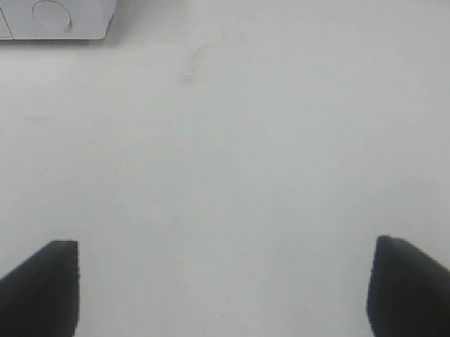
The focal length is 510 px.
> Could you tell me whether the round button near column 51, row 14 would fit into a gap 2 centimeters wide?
no
